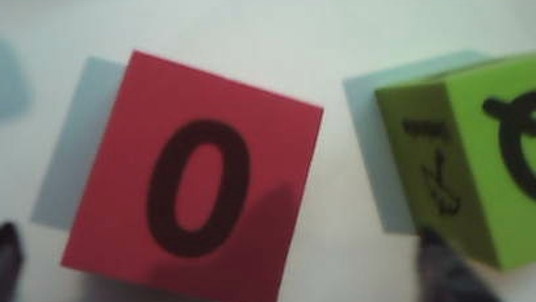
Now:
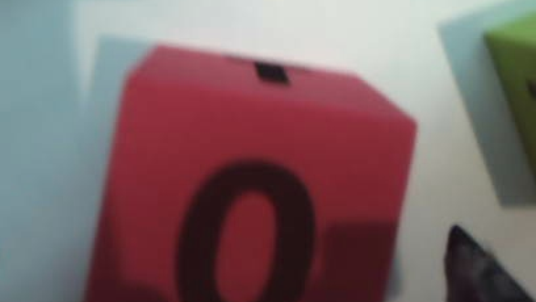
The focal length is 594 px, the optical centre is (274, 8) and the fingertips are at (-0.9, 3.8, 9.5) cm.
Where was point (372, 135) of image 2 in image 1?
[293, 114]
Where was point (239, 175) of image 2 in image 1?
[200, 128]
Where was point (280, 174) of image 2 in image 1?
[228, 133]
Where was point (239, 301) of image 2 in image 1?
[191, 226]
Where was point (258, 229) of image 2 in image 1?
[209, 171]
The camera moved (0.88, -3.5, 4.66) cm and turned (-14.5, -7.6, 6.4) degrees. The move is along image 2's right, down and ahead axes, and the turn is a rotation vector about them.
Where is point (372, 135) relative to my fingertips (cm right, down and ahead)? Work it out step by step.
Match in image 1: (293, 114)
Lens distortion: small
With the camera's turn undone = (293, 114) rotated by (14.5, 7.6, -6.4) degrees = (376, -44)
Parallax in y = -44 - 135 = -179 px
Pixels from centre = -44 - 8 = -52 px
Depth = (focal length × move down - pixels from centre × move ahead) / parallax = (594 × (-3.5) - (-52) × 4.66) / (-179) = (-2079 - (-242.32)) / (-179) = -1836.68 / (-179) = 10.3 cm
Right of the camera = (x - centre x) × depth / focal length = (372 - 274) × 10.3 / 594 = 1.7 cm
Down from the camera = (y - centre y) × depth / focal length = (135 - 8) × 10.3 / 594 = 2.2 cm
Offset = (right, down, depth) - fingertips = (1.7, 2.2, 10.3) - (-0.9, 3.8, 9.5) = (2.6, -1.6, 0.8) cm
Would closing now pinch that exact spot? maybe
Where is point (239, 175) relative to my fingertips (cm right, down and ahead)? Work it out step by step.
Match in image 1: (200, 128)
Lens distortion: small
With the camera's turn undone = (200, 128) rotated by (14.5, 7.6, -6.4) degrees = (285, -21)
Parallax in y = -21 - 175 = -196 px
Pixels from centre = -21 - 8 = -29 px
Depth = (focal length × move down - pixels from centre × move ahead) / parallax = (594 × (-3.5) - (-29) × 4.66) / (-196) = (-2079 - (-135.14)) / (-196) = -1943.86 / (-196) = 9.9 cm
Right of the camera = (x - centre x) × depth / focal length = (239 - 274) × 9.9 / 594 = -0.6 cm
Down from the camera = (y - centre y) × depth / focal length = (175 - 8) × 9.9 / 594 = 2.8 cm
Offset = (right, down, depth) - fingertips = (-0.6, 2.8, 9.9) - (-0.9, 3.8, 9.5) = (0.3, -1.0, 0.4) cm
Would closing now pinch that exact spot? maybe
